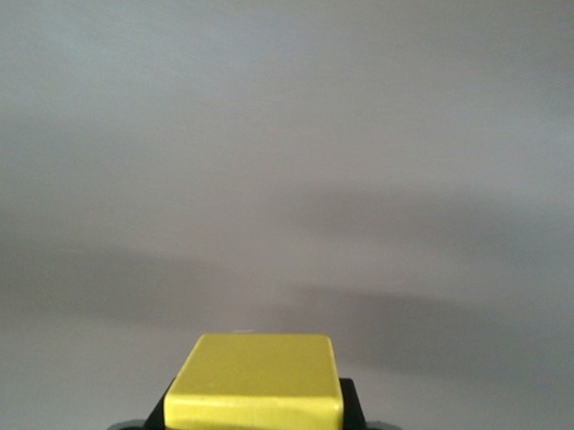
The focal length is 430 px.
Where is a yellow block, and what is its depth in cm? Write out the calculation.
Position in the image: (252, 404)
Opposite edges: (165, 421), (340, 421)
Apparent size = 340 - 165 = 175 px
Actual size ≈ 5.0 cm
Distance = focal length · actual size / apparent size = 430 · 5.0 / 175 = 12.3 cm
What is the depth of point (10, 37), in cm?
25.1
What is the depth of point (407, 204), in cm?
26.8
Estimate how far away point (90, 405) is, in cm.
32.3
